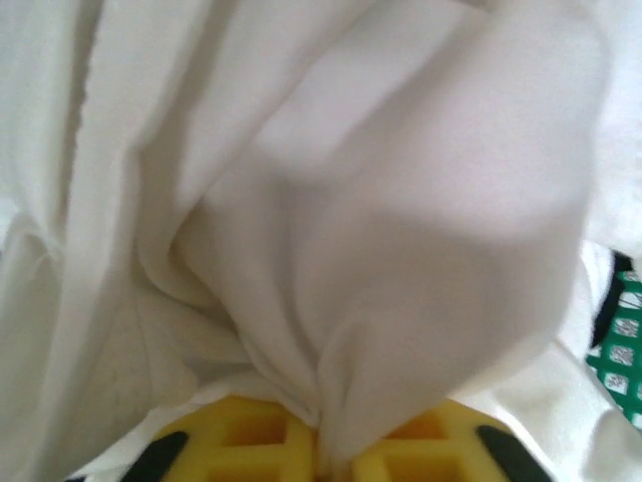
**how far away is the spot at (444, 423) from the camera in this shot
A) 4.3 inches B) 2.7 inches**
B

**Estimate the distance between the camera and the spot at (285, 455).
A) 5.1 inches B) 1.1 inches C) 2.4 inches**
C

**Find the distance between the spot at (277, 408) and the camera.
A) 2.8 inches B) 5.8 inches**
A

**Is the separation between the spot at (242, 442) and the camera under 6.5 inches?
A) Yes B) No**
A

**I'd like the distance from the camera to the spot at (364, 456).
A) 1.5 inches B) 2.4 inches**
B

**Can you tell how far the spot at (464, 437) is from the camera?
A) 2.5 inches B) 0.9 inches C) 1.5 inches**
A

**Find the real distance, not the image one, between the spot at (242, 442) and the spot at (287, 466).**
0.5 inches

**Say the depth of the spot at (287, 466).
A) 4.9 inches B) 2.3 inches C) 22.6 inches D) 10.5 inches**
B

